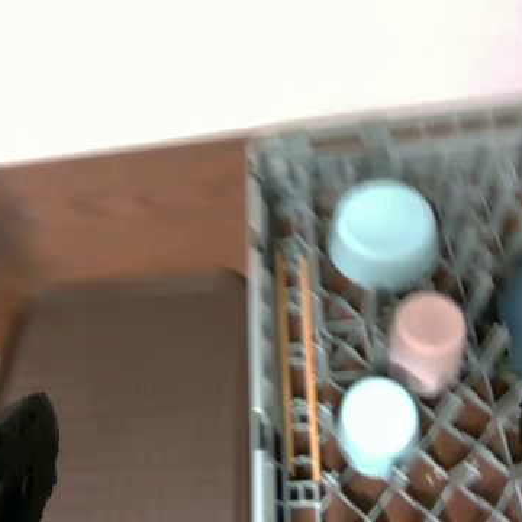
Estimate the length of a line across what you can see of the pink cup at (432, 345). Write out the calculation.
Actual size ≈ 6.2 cm
Endpoints: (390, 334), (463, 353)
Size in pixels = √((463 − 390)² + (353 − 334)²) = 75 px
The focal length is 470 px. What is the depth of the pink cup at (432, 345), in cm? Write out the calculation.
Depth = focal length × actual size ÷ size in pixels = 470 × 6.2 ÷ 75 = 38.9 cm
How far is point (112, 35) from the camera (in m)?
0.575
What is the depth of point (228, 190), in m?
0.657
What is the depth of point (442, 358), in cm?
38.9
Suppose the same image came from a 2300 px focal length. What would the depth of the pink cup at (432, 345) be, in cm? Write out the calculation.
Depth = focal length × actual size ÷ size in pixels = 2300 × 6.2 ÷ 75 = 190.1 cm
